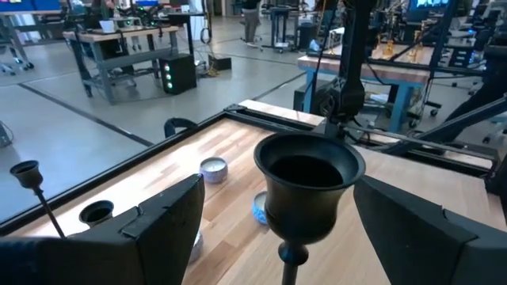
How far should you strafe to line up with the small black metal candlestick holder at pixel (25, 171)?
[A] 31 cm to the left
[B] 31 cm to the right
[A] 31 cm to the left
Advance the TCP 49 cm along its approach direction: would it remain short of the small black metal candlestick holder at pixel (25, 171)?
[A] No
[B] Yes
[A] No
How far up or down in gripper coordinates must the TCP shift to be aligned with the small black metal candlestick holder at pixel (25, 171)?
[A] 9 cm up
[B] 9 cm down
[B] 9 cm down
